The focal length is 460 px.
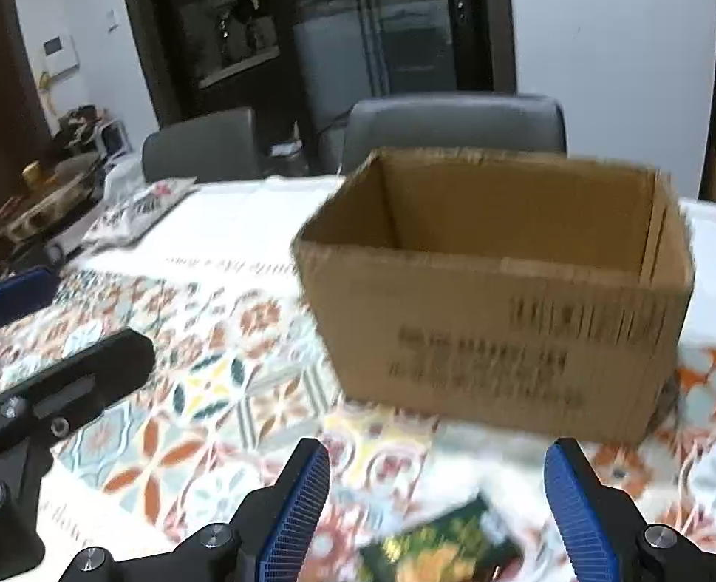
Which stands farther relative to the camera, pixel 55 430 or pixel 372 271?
pixel 372 271

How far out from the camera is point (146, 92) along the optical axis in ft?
5.936

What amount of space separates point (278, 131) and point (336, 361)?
2.526 metres

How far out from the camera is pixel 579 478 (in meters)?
0.088

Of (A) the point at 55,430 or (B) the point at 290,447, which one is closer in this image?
(A) the point at 55,430

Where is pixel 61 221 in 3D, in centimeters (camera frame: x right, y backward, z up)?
(-61.2, -78.2, 14.9)

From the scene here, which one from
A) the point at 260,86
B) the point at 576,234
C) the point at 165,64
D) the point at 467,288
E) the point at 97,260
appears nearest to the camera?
the point at 467,288

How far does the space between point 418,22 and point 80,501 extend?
4.961 feet

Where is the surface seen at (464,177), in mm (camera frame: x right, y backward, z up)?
(83, -352, 92)

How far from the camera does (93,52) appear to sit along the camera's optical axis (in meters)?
1.777

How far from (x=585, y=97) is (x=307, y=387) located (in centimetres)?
121.0

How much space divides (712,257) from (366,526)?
463mm

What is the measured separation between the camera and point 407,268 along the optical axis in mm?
245

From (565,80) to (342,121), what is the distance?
2.828ft

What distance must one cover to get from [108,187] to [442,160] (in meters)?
0.681

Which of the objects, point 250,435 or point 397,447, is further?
point 250,435

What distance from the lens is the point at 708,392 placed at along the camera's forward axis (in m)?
0.279

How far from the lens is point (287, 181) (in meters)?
0.793

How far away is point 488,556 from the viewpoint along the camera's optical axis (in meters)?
0.225

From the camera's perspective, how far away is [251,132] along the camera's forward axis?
0.930 metres

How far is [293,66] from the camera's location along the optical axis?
1.599 meters

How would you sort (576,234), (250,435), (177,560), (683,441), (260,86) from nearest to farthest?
1. (177,560)
2. (683,441)
3. (576,234)
4. (250,435)
5. (260,86)

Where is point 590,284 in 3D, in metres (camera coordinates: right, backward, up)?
(0.111, -0.199, 0.004)
